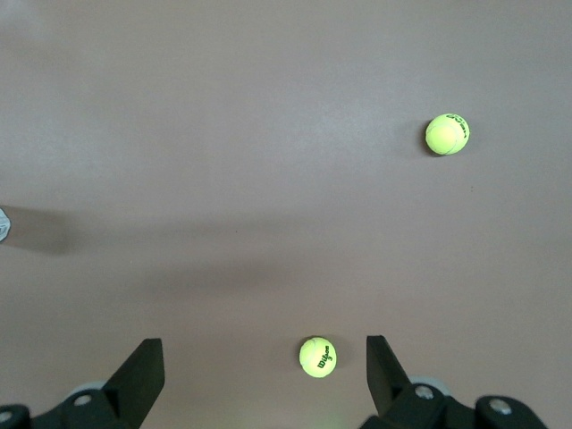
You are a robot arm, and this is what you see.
Question: From the camera, how far is pixel (456, 92)?
Answer: 597 millimetres

Question: Give the depth of pixel (205, 251) relative to the camera.
Answer: 649 millimetres

Question: At what distance from the camera does the tennis can at (3, 224) appear?
Answer: 612 millimetres

Question: depth check: pixel (536, 82) vs pixel (218, 388), which is farther
Answer: pixel (218, 388)

Question: Is pixel (245, 172) in excess of 1000 millimetres from the lens?
Answer: no

Question: Quick one: depth of pixel (21, 215)?
Answer: 646 millimetres

